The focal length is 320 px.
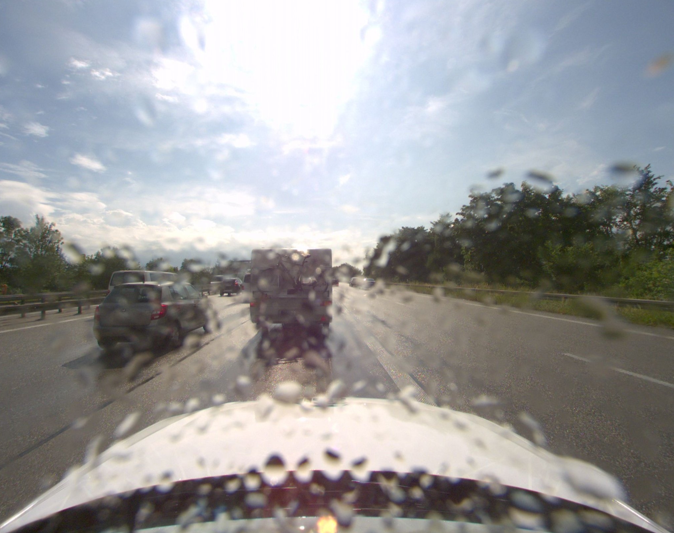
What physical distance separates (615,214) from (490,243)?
42.1 feet

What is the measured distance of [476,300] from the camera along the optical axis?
2103 cm

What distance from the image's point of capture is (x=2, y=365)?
545cm

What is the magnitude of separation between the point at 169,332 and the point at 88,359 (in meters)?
1.50

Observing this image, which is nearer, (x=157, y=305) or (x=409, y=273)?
(x=157, y=305)

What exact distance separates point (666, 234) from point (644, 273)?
52.4ft

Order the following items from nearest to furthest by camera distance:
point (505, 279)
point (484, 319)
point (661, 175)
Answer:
point (484, 319)
point (505, 279)
point (661, 175)

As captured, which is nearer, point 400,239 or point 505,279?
point 505,279

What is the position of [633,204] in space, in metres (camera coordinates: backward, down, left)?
(-25.96, -4.55, -22.15)

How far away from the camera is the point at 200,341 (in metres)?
7.49

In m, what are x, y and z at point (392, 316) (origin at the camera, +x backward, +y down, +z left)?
(-13.22, 2.00, -2.23)

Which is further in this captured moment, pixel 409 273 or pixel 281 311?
pixel 409 273

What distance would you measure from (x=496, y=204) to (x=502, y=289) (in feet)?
30.0

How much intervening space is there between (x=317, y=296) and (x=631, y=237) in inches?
1344

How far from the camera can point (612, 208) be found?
29.1 m

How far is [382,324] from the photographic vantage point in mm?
10687

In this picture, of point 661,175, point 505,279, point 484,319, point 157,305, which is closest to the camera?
point 157,305

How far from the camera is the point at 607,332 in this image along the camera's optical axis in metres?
9.13

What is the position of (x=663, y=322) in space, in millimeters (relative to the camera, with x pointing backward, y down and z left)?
(-10195, 1658, -9639)

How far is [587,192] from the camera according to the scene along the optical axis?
94.1 ft

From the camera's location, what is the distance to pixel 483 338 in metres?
8.00

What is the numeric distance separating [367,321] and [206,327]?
5.39 metres

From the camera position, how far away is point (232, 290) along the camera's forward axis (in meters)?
28.3
